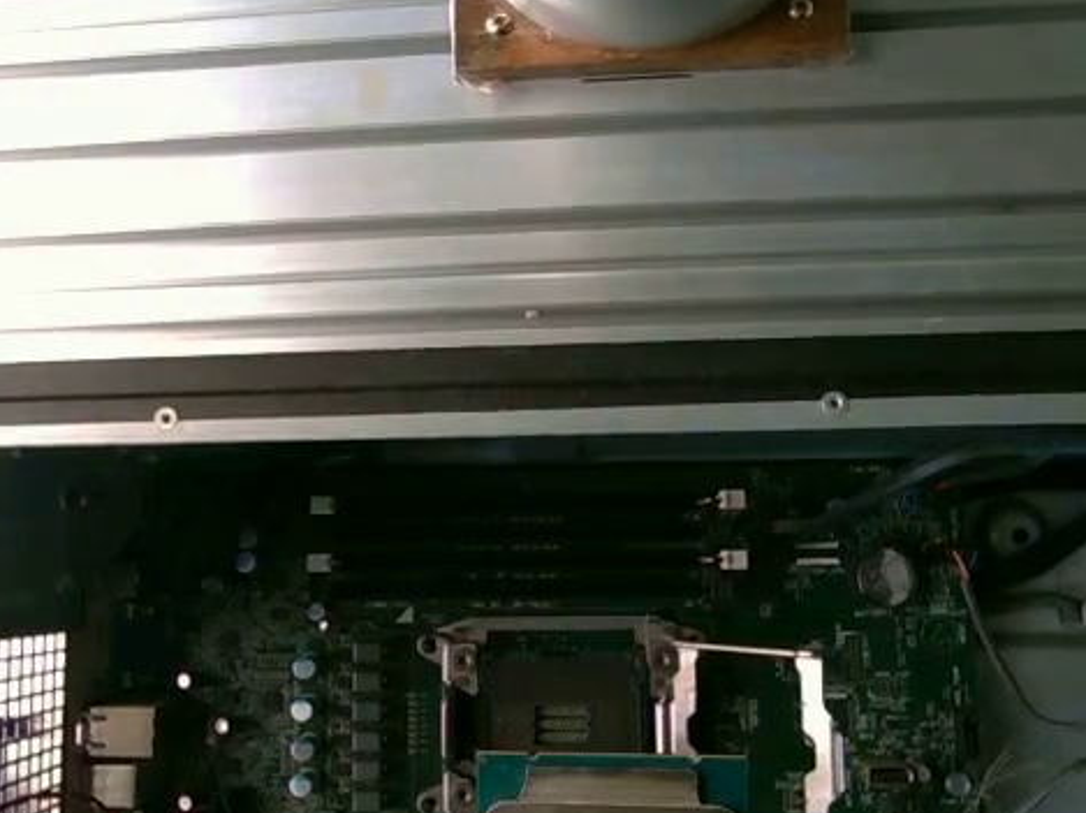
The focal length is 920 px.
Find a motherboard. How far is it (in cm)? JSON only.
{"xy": [346, 631], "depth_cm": 33.3}
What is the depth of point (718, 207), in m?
0.362
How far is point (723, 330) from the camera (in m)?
0.356
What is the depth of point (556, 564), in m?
0.329
